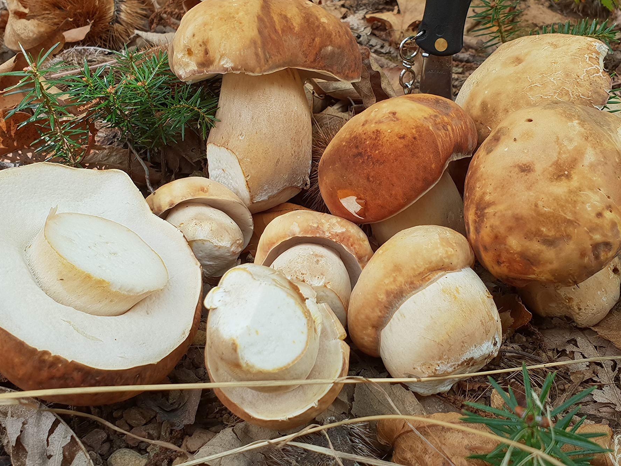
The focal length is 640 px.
Please estimate how far the mushroom with reddish brown cap located at 69,279 lies from the white mushroom stem located at 262,137. [meters]
Around 0.153 m, point to point.
Okay, and how long is the metal chain link in meters?
Around 0.035 m long.
For my lab report, what is the width of the metal chain link in meters?
Just about 0.007 m.
Which one is less deep in the scene, the white mushroom stem located at 262,137 or the mushroom with reddish brown cap located at 69,279?
the mushroom with reddish brown cap
